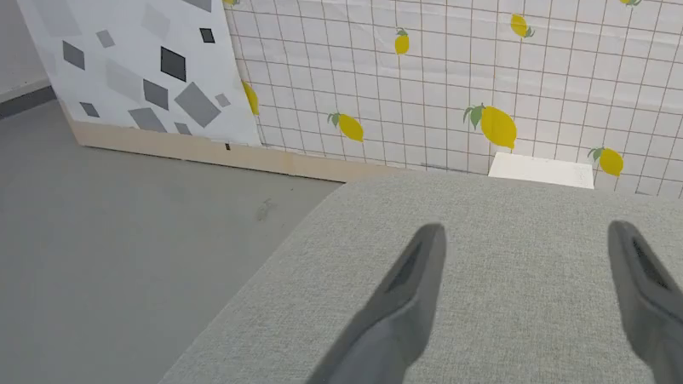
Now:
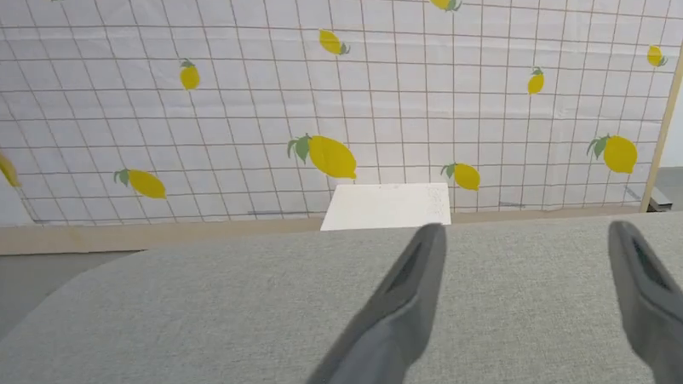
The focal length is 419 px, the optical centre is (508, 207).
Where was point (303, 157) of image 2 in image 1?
[475, 123]
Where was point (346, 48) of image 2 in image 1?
[531, 31]
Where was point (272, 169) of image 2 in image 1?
[448, 130]
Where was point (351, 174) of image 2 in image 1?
[510, 144]
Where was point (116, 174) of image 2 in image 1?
[330, 115]
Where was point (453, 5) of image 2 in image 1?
[634, 0]
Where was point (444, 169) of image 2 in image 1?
[592, 151]
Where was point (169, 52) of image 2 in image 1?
[391, 21]
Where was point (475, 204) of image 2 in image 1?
[613, 189]
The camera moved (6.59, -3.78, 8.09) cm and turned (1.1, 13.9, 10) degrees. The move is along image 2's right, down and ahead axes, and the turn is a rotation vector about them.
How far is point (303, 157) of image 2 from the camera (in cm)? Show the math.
Match in image 1: (475, 123)
Lens distortion: small
Without the rotation = (475, 123) rotated by (-1.1, -13.9, -10) degrees = (355, 144)
Disparity in x = 355 − 303 = 52 px
Pixels from centre = 355 − 508 = -153 px
Depth = (focal length × move right − pixels from centre × move ahead) ÷ disparity = (419 × 6.59 − (-153) × 8.09) ÷ 52 = (2761.21 − (-1237.77)) ÷ 52 = 3998.98 ÷ 52 = 76.9 cm
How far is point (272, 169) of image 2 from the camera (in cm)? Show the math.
Match in image 1: (448, 130)
Lens distortion: small
Without the rotation = (448, 130) rotated by (-1.1, -13.9, -10) degrees = (326, 155)
Disparity in x = 326 − 272 = 54 px
Pixels from centre = 326 − 508 = -182 px
Depth = (focal length × move right − pixels from centre × move ahead) ÷ disparity = (419 × 6.59 − (-182) × 8.09) ÷ 54 = (2761.21 − (-1472.38)) ÷ 54 = 4233.59 ÷ 54 = 78.4 cm
